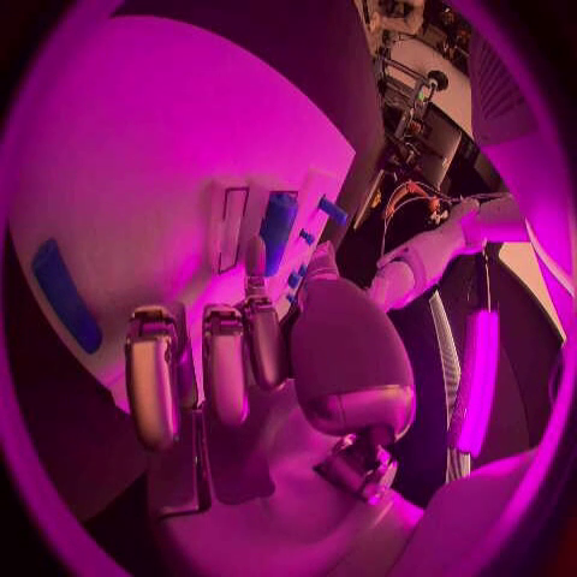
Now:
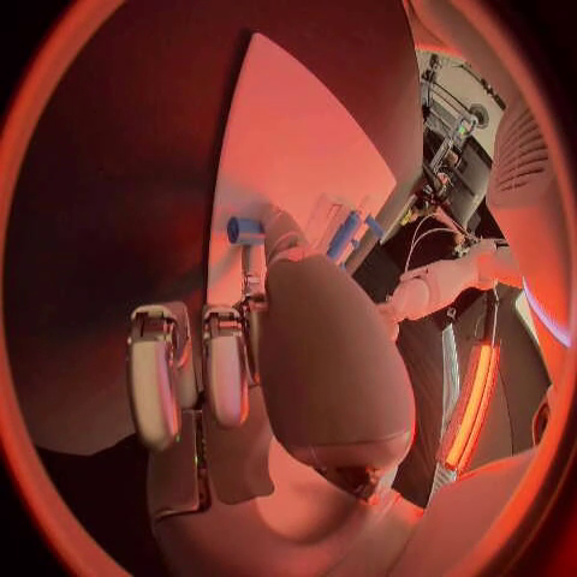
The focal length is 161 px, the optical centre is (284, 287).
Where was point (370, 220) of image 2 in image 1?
[326, 205]
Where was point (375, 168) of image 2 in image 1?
[312, 128]
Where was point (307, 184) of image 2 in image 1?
[159, 174]
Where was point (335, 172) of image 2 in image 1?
[221, 137]
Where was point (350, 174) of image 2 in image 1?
[260, 138]
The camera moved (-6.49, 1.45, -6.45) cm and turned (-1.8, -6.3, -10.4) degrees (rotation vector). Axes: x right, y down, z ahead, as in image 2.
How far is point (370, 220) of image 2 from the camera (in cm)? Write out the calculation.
Match in image 1: (326, 205)
Lens distortion: too large to triangulate
Estimated depth ≈ 26.5 cm
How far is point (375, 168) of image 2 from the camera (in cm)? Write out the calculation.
Match in image 1: (312, 128)
Lens distortion: too large to triangulate
Estimated depth ≈ 18.2 cm
